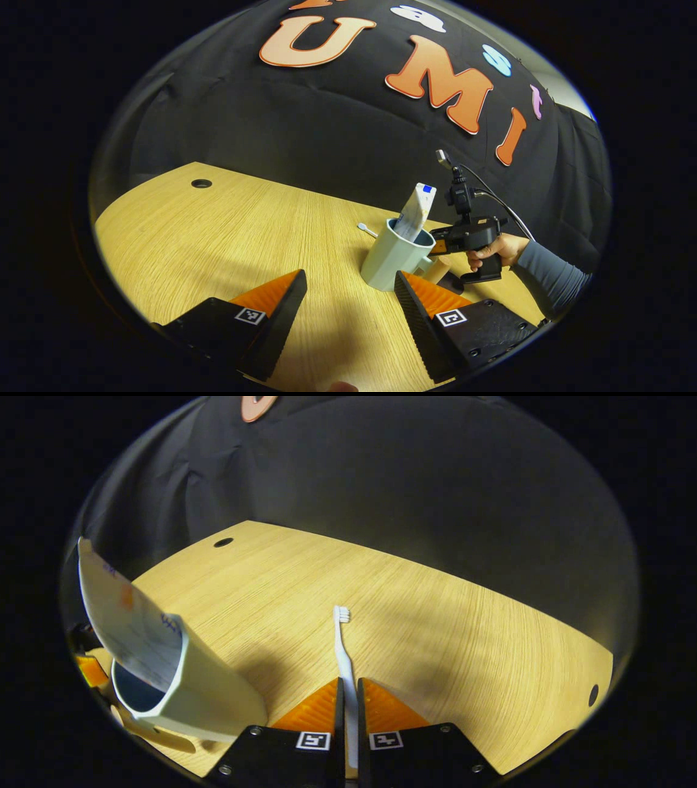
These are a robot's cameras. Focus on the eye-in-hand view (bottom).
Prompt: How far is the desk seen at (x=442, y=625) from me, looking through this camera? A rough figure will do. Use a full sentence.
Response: The desk seen at (x=442, y=625) sits 21 centimeters from the camera.

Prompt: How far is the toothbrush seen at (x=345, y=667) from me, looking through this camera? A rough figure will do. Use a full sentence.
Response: The toothbrush seen at (x=345, y=667) sits 16 centimeters from the camera.

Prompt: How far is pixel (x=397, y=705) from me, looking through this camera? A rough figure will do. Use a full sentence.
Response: Pixel (x=397, y=705) sits 10 centimeters from the camera.

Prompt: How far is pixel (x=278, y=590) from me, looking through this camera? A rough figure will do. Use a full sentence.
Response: Pixel (x=278, y=590) sits 25 centimeters from the camera.

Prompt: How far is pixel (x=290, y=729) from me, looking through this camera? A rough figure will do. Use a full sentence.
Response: Pixel (x=290, y=729) sits 7 centimeters from the camera.

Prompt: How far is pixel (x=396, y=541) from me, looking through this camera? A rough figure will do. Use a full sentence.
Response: Pixel (x=396, y=541) sits 32 centimeters from the camera.

